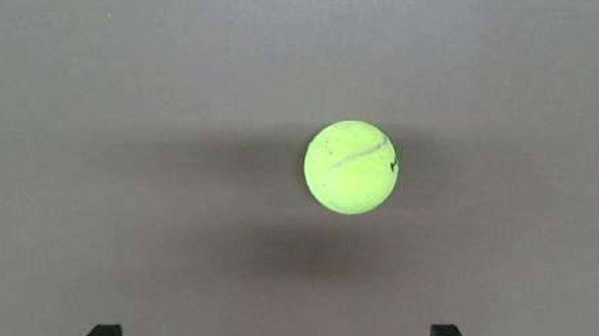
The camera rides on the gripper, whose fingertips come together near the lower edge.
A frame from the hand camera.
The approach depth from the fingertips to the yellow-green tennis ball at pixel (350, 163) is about 173 mm.
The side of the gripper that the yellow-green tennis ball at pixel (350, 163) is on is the right.
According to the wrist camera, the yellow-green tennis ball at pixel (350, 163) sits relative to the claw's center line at 30 mm up.
